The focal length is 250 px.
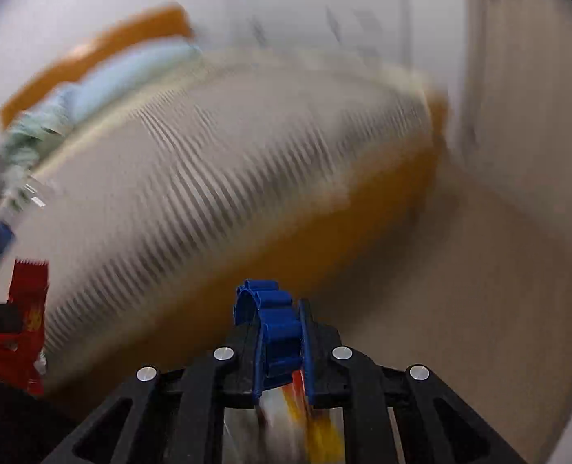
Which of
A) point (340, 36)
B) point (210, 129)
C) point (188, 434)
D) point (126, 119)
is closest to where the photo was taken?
point (188, 434)

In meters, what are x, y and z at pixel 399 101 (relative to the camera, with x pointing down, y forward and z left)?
(-0.268, 0.422, -0.230)

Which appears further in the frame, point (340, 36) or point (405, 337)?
point (340, 36)

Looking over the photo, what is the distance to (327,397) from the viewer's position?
0.06 meters

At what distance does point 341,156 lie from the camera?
36.4 centimetres

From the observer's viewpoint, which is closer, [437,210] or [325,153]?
[325,153]

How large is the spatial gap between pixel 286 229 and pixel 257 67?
0.72 metres

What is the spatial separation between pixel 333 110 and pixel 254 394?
0.45 m

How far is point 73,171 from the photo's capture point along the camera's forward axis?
512 millimetres

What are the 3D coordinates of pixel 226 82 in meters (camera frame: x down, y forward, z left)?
(-0.505, 0.718, 0.196)

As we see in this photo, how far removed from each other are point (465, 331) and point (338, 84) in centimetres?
71.3

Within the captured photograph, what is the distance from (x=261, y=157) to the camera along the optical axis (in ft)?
1.10

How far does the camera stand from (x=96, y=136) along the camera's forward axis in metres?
0.71

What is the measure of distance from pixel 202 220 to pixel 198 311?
15.3cm

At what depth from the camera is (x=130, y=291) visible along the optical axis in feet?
0.86

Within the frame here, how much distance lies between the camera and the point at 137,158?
1.416 feet

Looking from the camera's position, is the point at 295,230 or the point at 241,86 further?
the point at 241,86

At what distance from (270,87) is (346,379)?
66.0 cm

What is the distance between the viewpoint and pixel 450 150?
0.96 m

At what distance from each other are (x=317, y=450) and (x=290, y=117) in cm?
65.0

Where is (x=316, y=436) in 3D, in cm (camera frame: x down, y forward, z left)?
(41.6, 38.1, -6.3)

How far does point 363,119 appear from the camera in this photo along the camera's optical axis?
38.2 centimetres

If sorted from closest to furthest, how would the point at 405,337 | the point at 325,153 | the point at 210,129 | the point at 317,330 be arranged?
the point at 317,330, the point at 325,153, the point at 210,129, the point at 405,337
